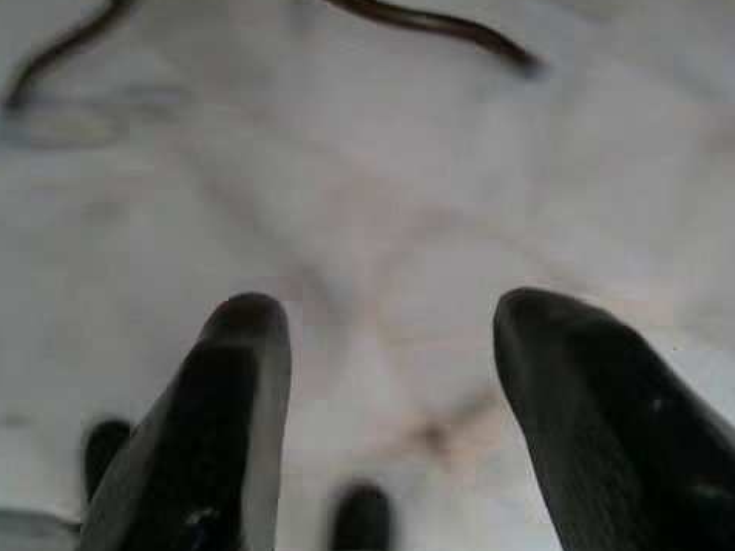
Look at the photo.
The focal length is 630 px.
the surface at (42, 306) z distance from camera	74.5 cm
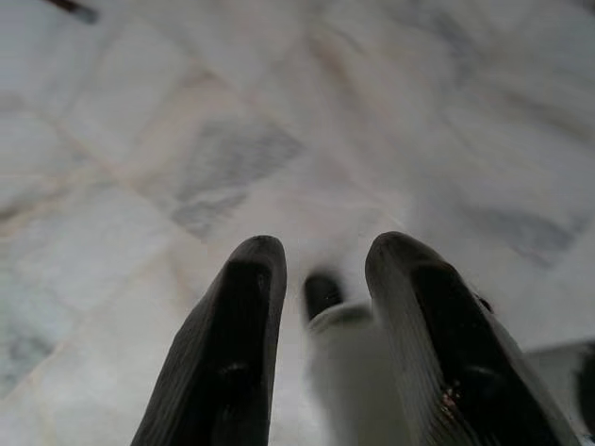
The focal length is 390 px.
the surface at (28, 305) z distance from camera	68.9 cm
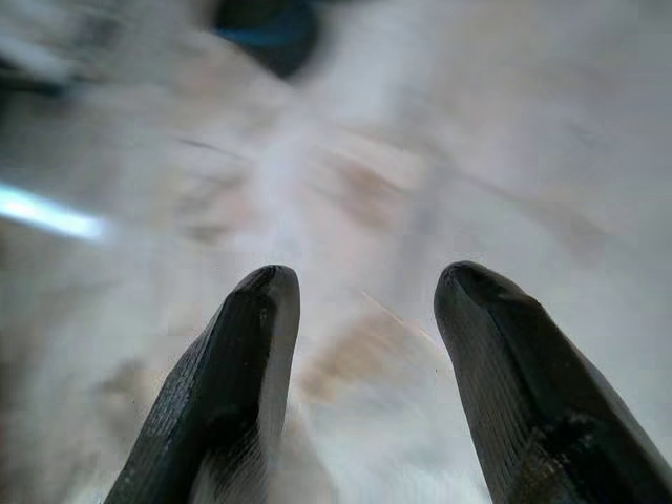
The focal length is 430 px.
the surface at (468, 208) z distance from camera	87.1 cm
